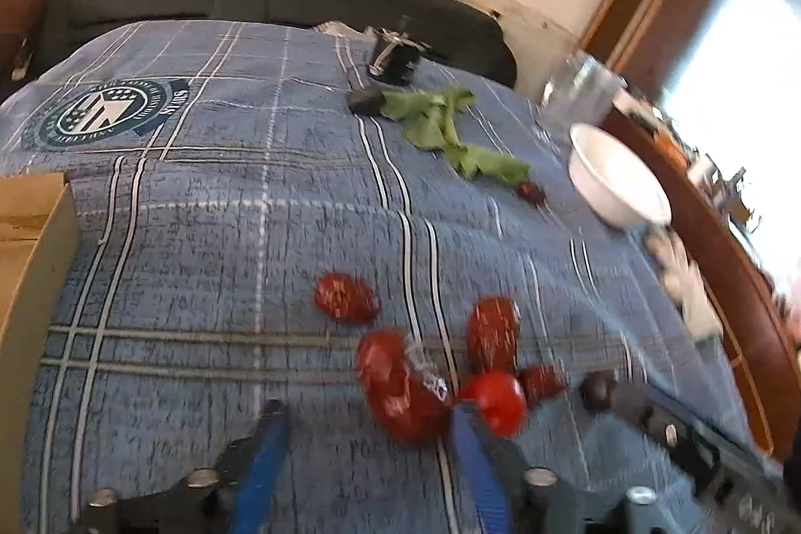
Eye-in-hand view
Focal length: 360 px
Query: If the items were listed from top to bottom as they appear in the image, would the red cherry tomato at pixel (x=497, y=395) come before the wrinkled date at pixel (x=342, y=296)?
Result: No
Query: When swapping the red cherry tomato at pixel (x=497, y=395) and the wrinkled date, which object travels toward the right of the frame: the wrinkled date or the red cherry tomato at pixel (x=497, y=395)?
Result: The wrinkled date
Query: Taking x as the pixel column, increasing rightward, which object would argmax over x return: the wrinkled date or the red cherry tomato at pixel (x=497, y=395)?
Result: The red cherry tomato
Query: When a scanner sweeps this picture from top to bottom, does it reach the wrinkled date later than the red cherry tomato at pixel (x=497, y=395)?
Result: No
